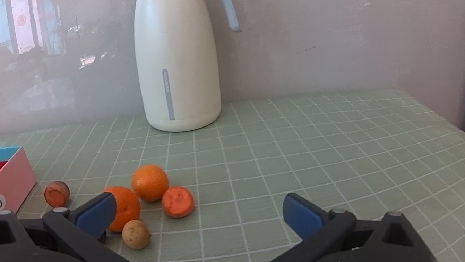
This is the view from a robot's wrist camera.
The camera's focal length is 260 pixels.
the cut orange chunk real width (centimeters): 3
the small tan fruit z distance from camera (centimeters): 19
the cream thermos jug camera distance (centimeters): 36
